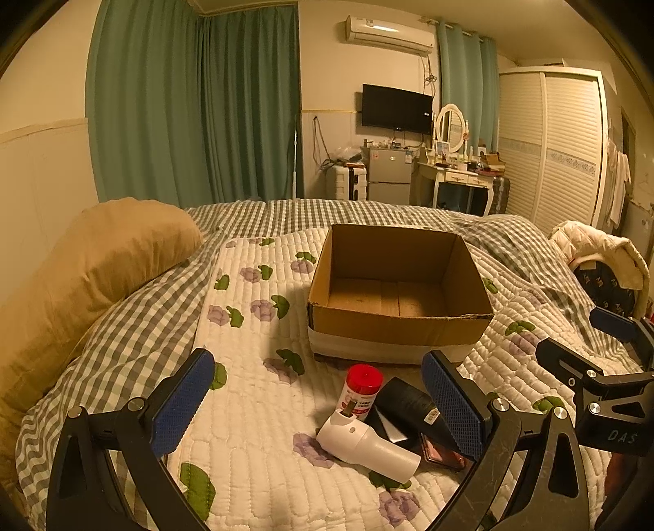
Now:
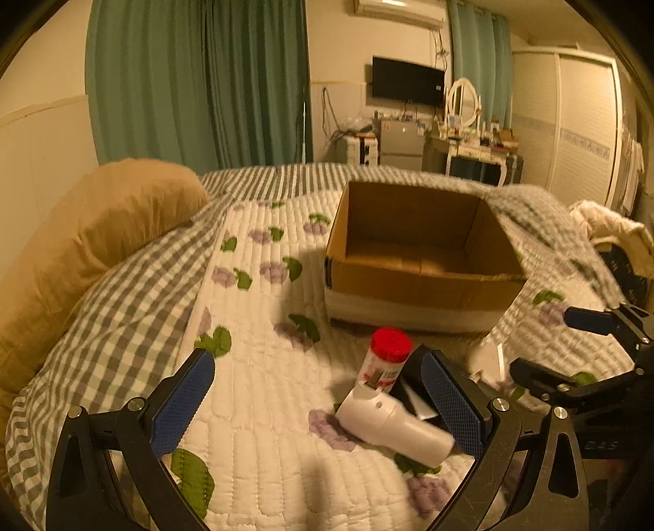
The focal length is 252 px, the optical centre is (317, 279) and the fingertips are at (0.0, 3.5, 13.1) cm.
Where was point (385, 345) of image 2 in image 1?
[359, 379]
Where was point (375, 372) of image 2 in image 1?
[350, 402]
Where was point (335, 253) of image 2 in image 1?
[317, 297]
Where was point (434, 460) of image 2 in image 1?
[404, 477]
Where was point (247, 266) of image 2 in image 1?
[239, 305]
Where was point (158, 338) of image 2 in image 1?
[163, 371]
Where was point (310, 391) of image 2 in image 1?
[294, 418]
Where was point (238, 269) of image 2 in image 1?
[231, 308]
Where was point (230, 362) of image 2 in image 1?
[226, 393]
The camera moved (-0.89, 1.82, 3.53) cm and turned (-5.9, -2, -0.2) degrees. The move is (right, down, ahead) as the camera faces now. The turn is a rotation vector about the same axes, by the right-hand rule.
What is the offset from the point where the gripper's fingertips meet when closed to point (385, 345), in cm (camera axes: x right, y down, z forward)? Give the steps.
Same point in image 1: (359, 379)
Lens distortion: small
Without the rotation = (359, 379) rotated by (5.9, 2, 0.2) degrees = (366, 351)
Disparity in x = 366 - 385 = -19 px
Pixels from centre = 366 - 317 = 49 px
Depth = (focal length · move right - pixels from centre · move ahead) / disparity = (252 · (-0.89) - 49 · 3.53) / (-19) = (-224.28 - 172.97) / (-19) = -397.25 / (-19) = 20.9 cm
Right of the camera ≈ 6.0 cm
Down from the camera ≈ 5.7 cm
Offset = (right, down, depth) - fingertips = (6.0, 5.7, 20.9) - (0.0, 3.5, 13.1) = (6.0, 2.2, 7.8) cm
Is that point where the fingertips would close? no
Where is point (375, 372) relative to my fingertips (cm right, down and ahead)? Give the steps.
Same point in image 1: (350, 402)
Lens distortion: small
Without the rotation = (350, 402) rotated by (5.9, 2, 0.2) degrees = (357, 372)
Disparity in x = 357 - 375 = -18 px
Pixels from centre = 357 - 317 = 40 px
Depth = (focal length · move right - pixels from centre · move ahead) / disparity = (252 · (-0.89) - 40 · 3.53) / (-18) = (-224.28 - 141.2) / (-18) = -365.48 / (-18) = 20.3 cm
Right of the camera ≈ 5.0 cm
Down from the camera ≈ 8.0 cm
Offset = (right, down, depth) - fingertips = (5.0, 8.0, 20.3) - (0.0, 3.5, 13.1) = (5.0, 4.5, 7.2) cm
Is that point where the fingertips would close? no
